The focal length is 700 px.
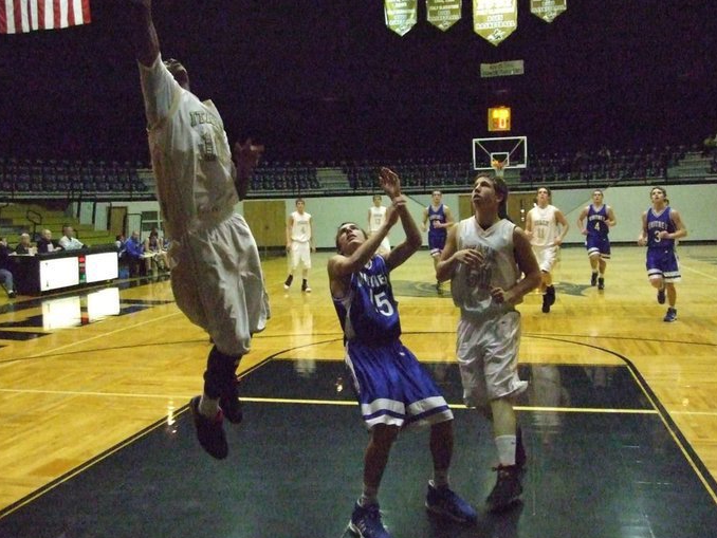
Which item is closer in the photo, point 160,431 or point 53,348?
point 160,431

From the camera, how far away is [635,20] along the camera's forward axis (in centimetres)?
2129

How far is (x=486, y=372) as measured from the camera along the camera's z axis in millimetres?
3543

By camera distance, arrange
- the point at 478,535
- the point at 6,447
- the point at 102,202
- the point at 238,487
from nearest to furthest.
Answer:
the point at 478,535 → the point at 238,487 → the point at 6,447 → the point at 102,202

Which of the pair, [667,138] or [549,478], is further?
[667,138]

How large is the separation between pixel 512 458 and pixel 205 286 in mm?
1706

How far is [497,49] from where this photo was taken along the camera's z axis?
2348 cm

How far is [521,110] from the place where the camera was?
26631 mm

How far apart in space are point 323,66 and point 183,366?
1809 cm

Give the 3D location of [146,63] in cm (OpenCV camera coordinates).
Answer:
(-76, -73, 248)

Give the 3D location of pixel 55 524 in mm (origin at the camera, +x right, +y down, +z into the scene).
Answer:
(-1418, 1197, 3276)

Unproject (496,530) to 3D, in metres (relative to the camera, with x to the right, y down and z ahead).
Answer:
(0.61, 1.16, 3.14)

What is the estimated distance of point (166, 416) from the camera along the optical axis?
505 cm

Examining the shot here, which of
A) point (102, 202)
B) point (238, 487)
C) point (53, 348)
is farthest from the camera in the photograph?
point (102, 202)

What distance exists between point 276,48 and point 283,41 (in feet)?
2.46

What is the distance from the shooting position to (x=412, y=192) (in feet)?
83.3

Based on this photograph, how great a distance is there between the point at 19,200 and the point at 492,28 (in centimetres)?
1333

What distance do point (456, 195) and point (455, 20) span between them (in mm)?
12272

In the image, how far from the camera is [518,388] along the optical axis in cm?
354

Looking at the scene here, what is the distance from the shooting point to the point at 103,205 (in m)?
20.7

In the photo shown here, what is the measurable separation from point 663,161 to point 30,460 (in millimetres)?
25013

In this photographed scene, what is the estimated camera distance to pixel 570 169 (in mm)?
25498

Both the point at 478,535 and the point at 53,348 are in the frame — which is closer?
the point at 478,535
